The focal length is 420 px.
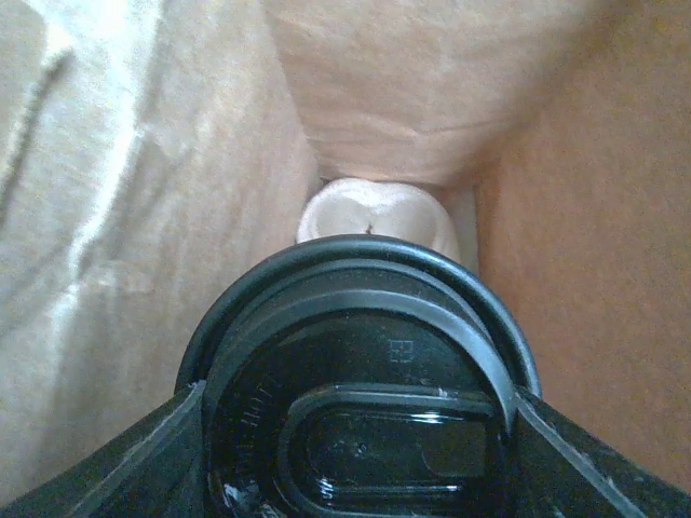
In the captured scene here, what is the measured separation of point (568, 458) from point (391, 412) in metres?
0.03

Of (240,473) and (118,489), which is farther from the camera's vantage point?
(240,473)

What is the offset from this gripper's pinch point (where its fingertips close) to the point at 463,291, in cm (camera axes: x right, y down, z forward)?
(2.6, -2.6, 0.5)

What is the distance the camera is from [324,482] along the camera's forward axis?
87 millimetres

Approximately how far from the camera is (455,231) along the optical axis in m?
0.33

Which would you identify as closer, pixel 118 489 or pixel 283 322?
pixel 118 489

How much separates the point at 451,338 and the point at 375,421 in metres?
0.02

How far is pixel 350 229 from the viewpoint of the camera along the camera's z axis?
0.34 meters

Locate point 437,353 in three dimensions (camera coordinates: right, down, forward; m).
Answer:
(0.020, 0.019, 0.087)

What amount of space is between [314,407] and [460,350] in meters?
0.03

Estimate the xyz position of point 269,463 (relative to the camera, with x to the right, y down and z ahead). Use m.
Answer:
(-0.015, 0.041, 0.085)

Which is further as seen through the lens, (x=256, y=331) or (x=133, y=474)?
(x=256, y=331)

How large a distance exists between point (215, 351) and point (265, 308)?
0.02 meters

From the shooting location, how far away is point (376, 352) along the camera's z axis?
87 millimetres

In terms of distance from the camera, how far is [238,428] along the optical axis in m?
0.09

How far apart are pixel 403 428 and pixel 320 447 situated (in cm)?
1.7

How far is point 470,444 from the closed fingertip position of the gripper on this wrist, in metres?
0.03

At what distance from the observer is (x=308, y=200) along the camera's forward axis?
0.33 m

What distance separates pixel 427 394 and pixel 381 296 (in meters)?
0.02

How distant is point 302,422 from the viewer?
8.4cm

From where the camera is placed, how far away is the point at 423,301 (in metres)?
0.09

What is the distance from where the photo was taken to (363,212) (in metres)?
0.35

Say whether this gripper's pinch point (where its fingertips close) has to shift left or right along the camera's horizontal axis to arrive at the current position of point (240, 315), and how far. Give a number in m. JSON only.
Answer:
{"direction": "left", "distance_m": 0.026}

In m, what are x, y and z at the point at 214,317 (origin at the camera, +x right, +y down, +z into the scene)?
(-0.030, 0.013, 0.099)
